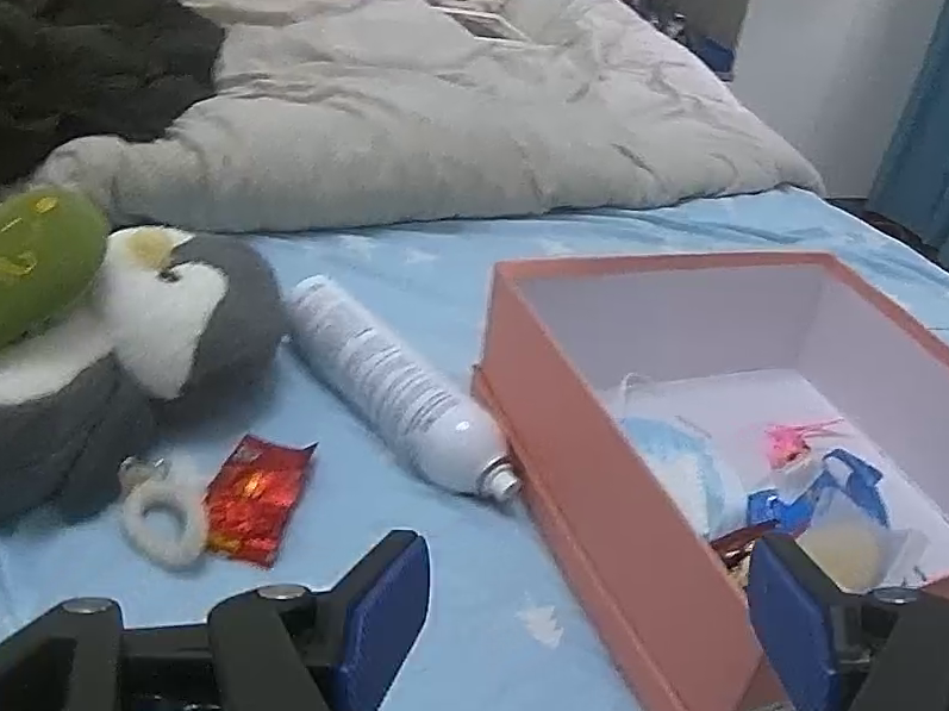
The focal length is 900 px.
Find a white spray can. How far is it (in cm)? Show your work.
Position in the image: (404, 395)
Opposite edges: (368, 428), (432, 366)
Span in the image = sqrt((432 - 368)**2 + (428 - 366)**2) = 89 px
Real span ~ 6.1 cm
Distance from the camera = focal length * real span / span in the image = 900 * 6.1 / 89 = 61.7 cm
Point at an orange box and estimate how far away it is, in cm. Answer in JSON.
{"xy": [594, 419], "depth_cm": 48.0}
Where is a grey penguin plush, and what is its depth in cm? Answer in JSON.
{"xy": [142, 360], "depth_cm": 49.3}
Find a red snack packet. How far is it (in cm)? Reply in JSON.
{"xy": [255, 491], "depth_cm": 51.4}
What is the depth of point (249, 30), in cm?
102.6
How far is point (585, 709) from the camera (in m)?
0.443
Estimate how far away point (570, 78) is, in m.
1.190
